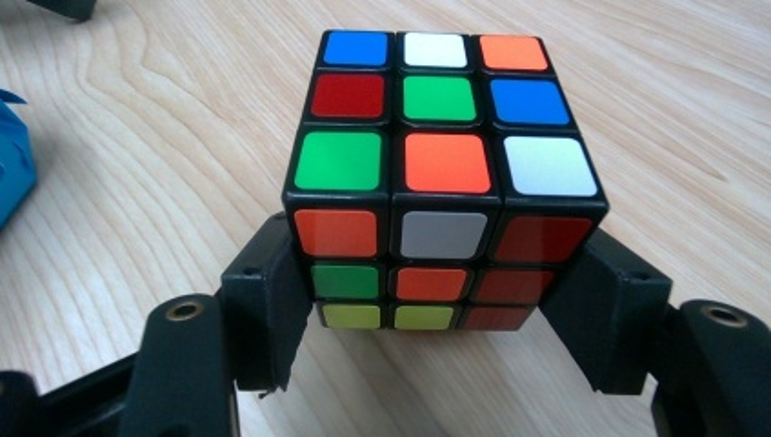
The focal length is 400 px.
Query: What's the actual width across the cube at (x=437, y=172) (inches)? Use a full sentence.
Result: Edge to edge, the cube at (x=437, y=172) spans 2.0 in.
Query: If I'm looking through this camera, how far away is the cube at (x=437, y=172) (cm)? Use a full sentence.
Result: The distance from the camera to the cube at (x=437, y=172) is 6.4 cm.
